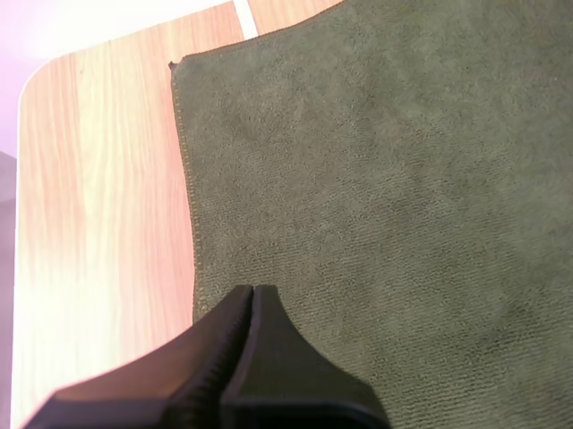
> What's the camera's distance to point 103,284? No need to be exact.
25 cm
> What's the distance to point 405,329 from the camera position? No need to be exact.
21 cm
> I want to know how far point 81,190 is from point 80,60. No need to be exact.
13 cm
